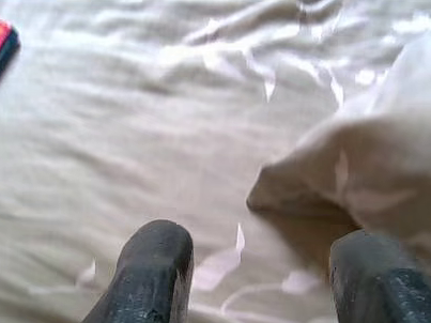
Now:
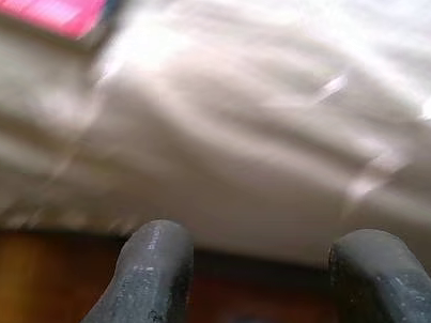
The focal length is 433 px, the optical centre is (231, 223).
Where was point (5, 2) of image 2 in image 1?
out of view
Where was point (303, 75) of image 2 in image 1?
[69, 263]
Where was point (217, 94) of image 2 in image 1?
out of view
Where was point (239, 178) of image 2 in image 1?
out of view
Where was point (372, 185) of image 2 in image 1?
out of view
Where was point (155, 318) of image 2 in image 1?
on the gripper
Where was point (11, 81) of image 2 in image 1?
out of view
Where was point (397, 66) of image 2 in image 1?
hidden
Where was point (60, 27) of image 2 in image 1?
out of view
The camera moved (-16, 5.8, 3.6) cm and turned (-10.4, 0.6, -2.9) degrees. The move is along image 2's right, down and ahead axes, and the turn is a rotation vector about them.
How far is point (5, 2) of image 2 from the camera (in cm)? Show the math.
Match in image 1: out of view, so can't triangulate
Depth by eye ≈ 25.6 cm
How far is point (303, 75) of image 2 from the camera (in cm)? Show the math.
Match in image 1: (69, 263)
Lens distortion: small
With the camera's turn undone = (69, 263) rotated by (10.4, -0.6, 2.9) degrees = (64, 176)
Shift in x = 64 - 303 = -239 px
Pixels from centre = 64 - 231 = -167 px
Depth = (focal length * move right - pixels from centre * move ahead) / shift = (433 * (-16) - (-167) * 3.6) / (-239) = (-6928 - (-601.2)) / (-239) = -6326.8 / (-239) = 26.5 cm
